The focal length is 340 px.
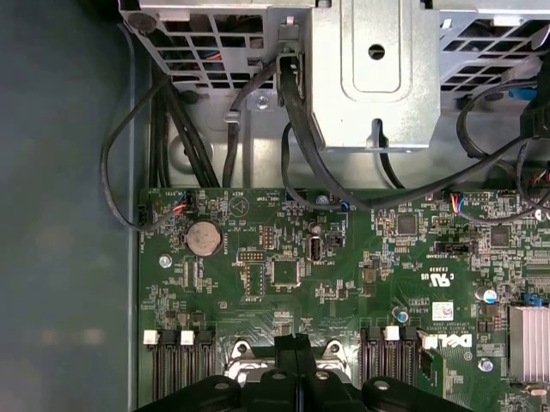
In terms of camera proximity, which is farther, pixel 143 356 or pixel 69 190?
pixel 143 356

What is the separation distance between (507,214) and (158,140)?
0.736 feet

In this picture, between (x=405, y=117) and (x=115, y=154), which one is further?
(x=115, y=154)

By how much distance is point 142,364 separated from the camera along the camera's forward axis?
201 mm

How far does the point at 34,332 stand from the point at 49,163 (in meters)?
0.061

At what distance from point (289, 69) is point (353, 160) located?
0.305ft

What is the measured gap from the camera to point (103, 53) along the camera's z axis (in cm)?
16.6

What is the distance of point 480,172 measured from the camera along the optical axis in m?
0.219

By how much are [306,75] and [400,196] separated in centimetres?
9.9

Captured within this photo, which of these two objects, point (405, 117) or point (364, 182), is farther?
point (364, 182)

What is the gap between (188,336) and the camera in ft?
0.613

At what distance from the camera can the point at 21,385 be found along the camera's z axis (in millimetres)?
112

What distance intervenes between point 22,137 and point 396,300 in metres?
0.201

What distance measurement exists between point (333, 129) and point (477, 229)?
13.9 centimetres

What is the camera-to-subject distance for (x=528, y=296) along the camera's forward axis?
20.2 cm

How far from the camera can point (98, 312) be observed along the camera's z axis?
0.163 metres

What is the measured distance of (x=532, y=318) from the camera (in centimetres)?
19.7

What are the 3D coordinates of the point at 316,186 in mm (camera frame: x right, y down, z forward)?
(28, -15, 217)

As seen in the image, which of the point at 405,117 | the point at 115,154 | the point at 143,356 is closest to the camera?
the point at 405,117

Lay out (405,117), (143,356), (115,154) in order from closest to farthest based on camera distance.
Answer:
(405,117), (115,154), (143,356)

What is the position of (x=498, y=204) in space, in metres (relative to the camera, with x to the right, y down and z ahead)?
(0.139, -0.003, 0.208)

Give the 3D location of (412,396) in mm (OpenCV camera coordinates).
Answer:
(40, 53, 96)

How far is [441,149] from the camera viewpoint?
222 mm
